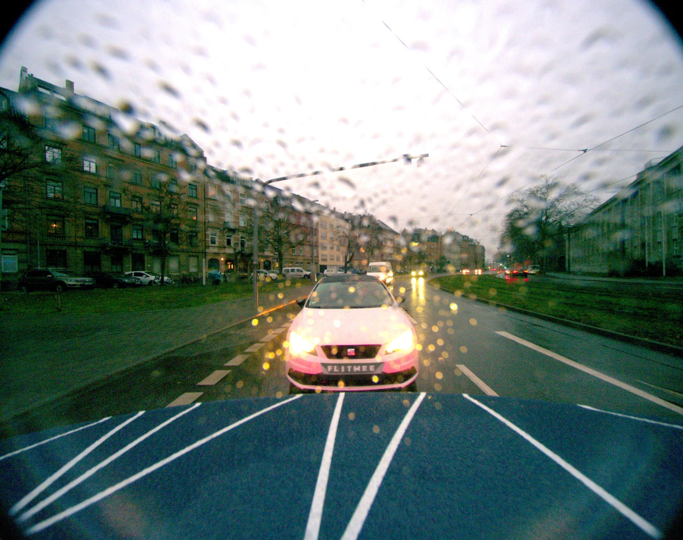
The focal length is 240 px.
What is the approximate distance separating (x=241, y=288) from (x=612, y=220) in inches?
2355

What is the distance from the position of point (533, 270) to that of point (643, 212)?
18234 millimetres

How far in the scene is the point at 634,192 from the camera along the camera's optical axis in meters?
32.4

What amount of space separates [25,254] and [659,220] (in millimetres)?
67037

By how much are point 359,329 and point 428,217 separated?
19.8 meters

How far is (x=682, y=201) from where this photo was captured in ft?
76.0

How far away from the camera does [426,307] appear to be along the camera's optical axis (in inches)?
394

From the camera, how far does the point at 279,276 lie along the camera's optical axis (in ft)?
105

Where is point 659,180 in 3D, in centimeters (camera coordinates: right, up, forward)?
(3629, 1051, 2747)

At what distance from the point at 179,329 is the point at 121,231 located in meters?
31.9

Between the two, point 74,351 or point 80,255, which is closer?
point 74,351

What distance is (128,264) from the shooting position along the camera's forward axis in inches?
1131

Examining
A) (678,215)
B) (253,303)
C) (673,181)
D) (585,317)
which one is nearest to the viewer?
(585,317)

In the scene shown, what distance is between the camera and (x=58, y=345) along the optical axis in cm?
536

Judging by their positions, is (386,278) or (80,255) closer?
(386,278)

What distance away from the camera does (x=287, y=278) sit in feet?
110

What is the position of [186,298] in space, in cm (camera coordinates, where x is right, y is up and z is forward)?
(-898, -148, 1382)

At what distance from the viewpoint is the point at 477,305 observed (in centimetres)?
1004

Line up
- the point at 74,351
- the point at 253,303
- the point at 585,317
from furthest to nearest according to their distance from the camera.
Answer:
the point at 253,303 > the point at 585,317 > the point at 74,351

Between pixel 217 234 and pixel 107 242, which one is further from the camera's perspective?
pixel 217 234

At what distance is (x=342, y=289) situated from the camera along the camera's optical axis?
4.53 meters

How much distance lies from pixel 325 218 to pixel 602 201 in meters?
50.4

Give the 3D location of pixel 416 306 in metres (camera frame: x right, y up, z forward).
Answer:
(3.25, -1.47, 10.50)
